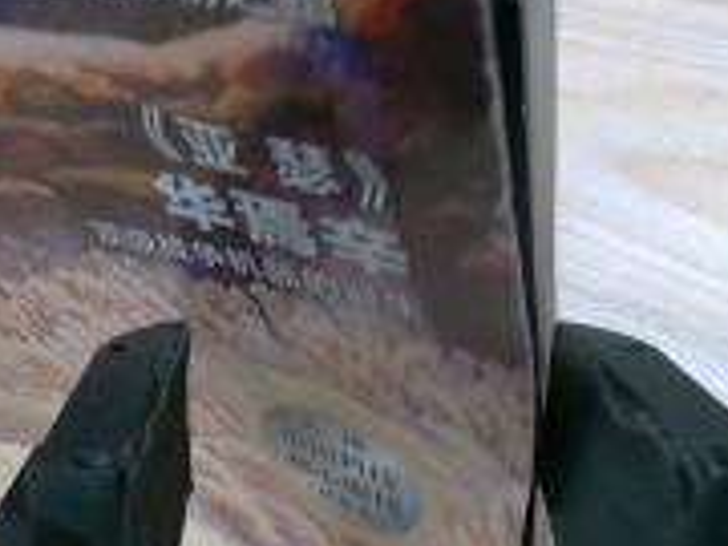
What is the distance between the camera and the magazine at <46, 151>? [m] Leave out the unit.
0.082

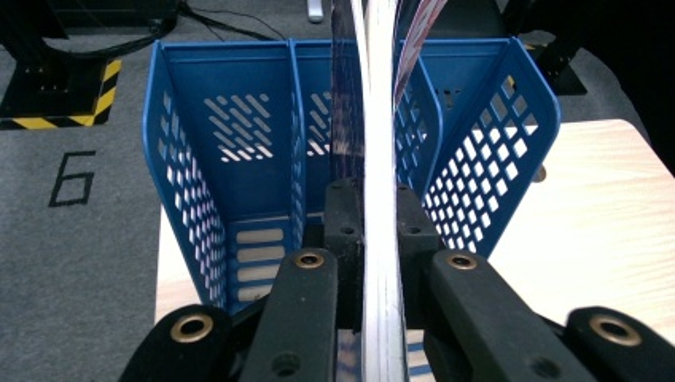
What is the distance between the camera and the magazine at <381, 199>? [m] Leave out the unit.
0.083

